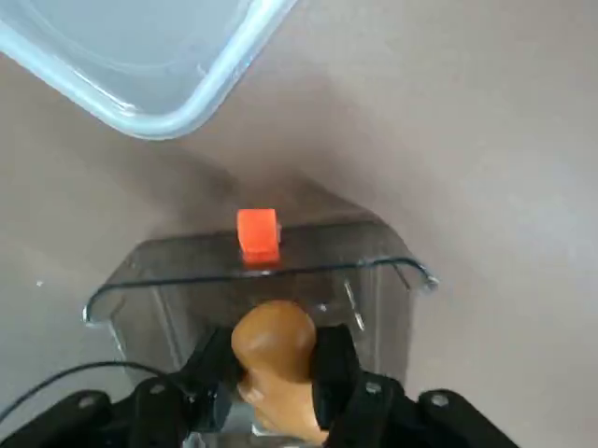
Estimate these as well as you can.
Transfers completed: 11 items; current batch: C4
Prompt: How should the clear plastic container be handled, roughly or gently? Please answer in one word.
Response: Gently

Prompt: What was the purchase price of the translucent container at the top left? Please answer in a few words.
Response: The photo cannot tell

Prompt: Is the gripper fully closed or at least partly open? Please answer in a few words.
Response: At least partly open

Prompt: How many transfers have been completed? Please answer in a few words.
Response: 11 items

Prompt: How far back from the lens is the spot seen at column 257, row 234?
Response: 140 mm

